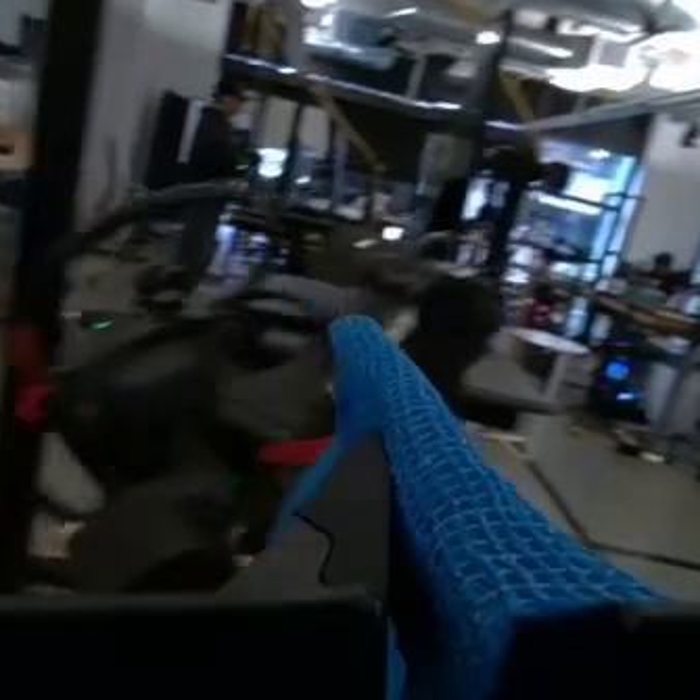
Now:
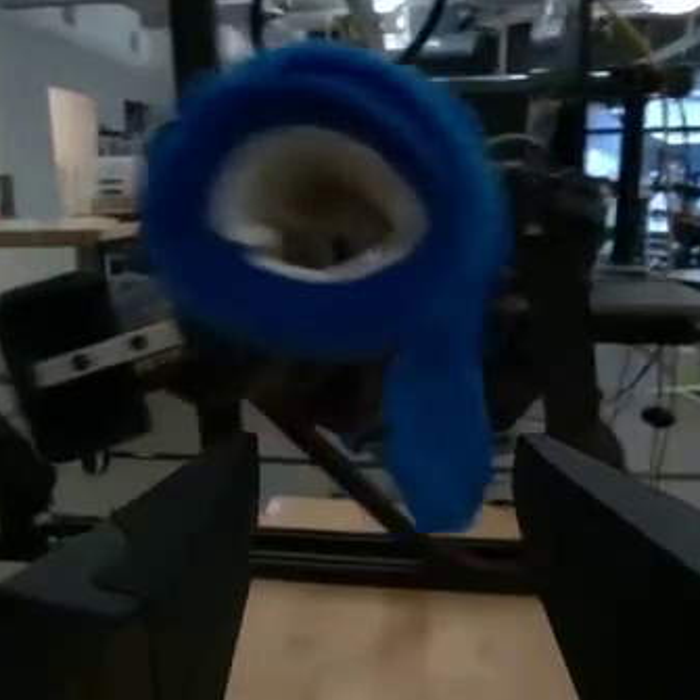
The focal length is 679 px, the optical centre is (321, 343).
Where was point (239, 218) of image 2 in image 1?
moved
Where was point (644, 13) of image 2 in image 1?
[545, 80]
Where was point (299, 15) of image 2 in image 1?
out of view
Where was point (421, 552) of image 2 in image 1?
hidden
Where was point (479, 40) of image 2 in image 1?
[396, 60]
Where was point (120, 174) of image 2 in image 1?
out of view
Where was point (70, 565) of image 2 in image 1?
on the gripper
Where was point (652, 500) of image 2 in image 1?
on the gripper
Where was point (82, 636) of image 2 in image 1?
on the gripper
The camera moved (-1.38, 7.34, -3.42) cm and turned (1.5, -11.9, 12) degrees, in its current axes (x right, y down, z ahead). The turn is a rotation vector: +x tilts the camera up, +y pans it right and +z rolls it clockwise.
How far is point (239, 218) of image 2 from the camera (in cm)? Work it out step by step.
Match in image 1: it moved, so can't triangulate
Depth by eye ~ 10.3 cm
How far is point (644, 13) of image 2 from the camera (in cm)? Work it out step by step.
Match in image 1: (545, 80)
Lens distortion: small
With the camera's turn undone = (545, 80) rotated by (-1.5, 11.9, -12) degrees = (645, 19)
Disparity in y = 19 - 13 = 6 px, too small to triangulate
Depth by eye ~ 479.3 cm
